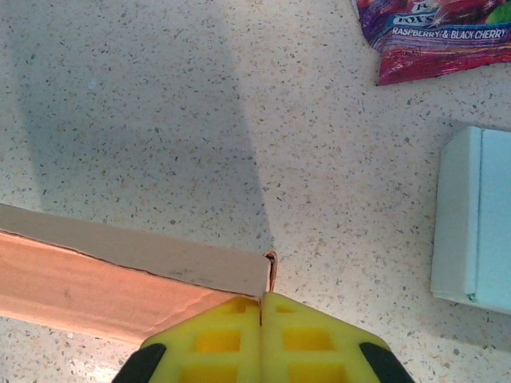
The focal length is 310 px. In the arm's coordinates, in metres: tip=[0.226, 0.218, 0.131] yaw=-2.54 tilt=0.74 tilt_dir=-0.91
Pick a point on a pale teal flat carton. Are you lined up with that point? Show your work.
Pale teal flat carton: at (475, 219)
Where the gripper would land if it went straight down: (271, 296)
Error right in the picture ~ 0.115 m
Error up in the picture ~ 0.041 m
Picture right, in the arm's axes = (cos(yaw), sin(yaw)) = (cos(-2.54), sin(-2.54)) = (-0.824, -0.566)
Picture up, in the arm's axes = (-sin(yaw), cos(yaw)) = (0.566, -0.824)
Move = error right * picture right + error up * picture up = 0.115 * (-0.824, -0.566) + 0.041 * (0.566, -0.824) = (-0.072, -0.099) m
Goal = tip + move = (0.226, 0.218) + (-0.072, -0.099) = (0.154, 0.119) m
Distance to move = sqrt((-0.072)**2 + (-0.099)**2) = 0.122 m
Lined up (within 0.02 m)? 0.122 >= 0.02, so no
